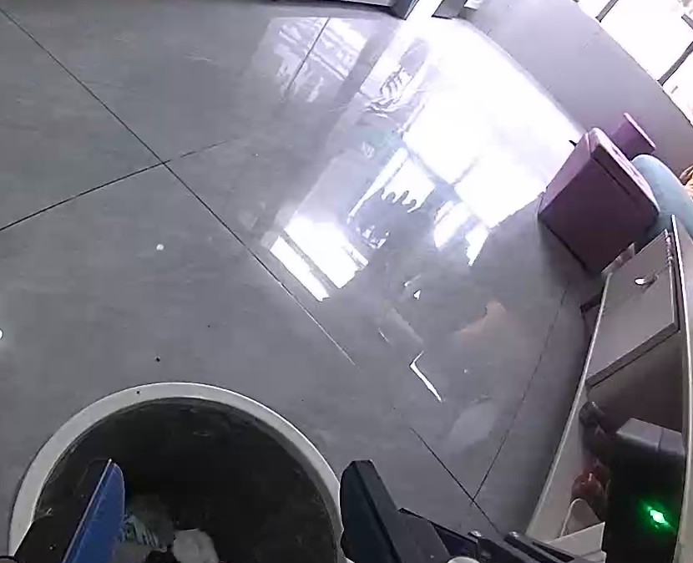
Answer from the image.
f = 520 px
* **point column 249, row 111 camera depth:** 110.6 cm
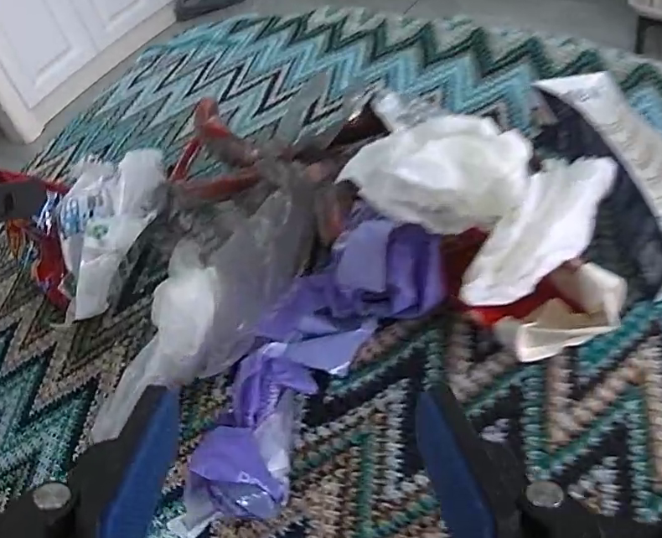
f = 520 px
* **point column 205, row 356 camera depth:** 21.0 cm
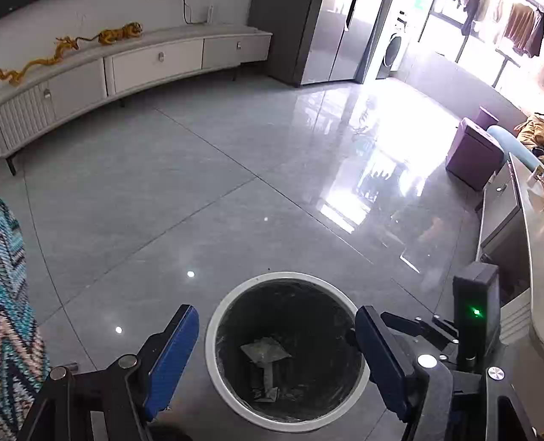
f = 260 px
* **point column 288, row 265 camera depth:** 73.9 cm
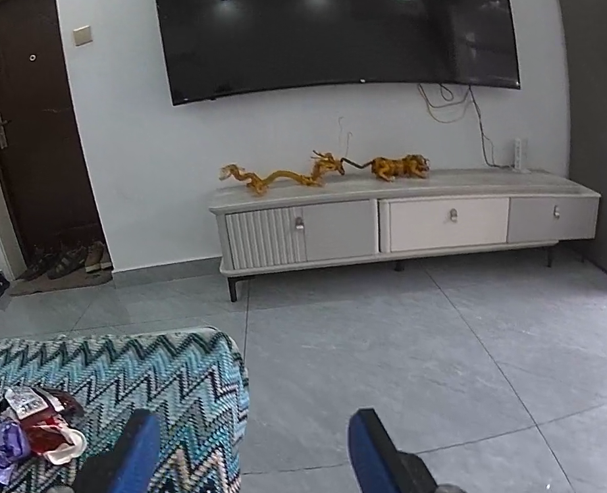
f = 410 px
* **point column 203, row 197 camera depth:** 175.6 cm
